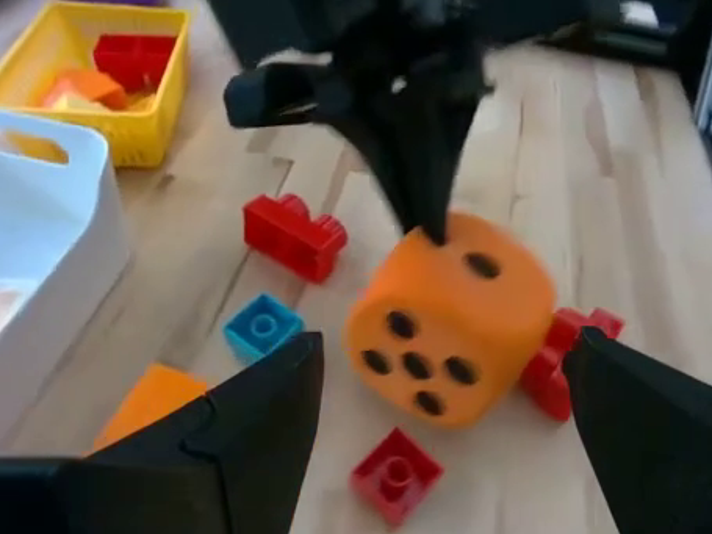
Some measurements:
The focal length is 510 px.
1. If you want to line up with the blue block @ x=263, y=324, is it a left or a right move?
For the blue block @ x=263, y=324, it's left.
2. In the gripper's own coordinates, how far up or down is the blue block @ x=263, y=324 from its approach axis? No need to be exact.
Shift 3 inches down.
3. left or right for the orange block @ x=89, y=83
Left, I think.
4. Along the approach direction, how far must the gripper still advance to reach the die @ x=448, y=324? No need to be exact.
Roughly 4 inches.
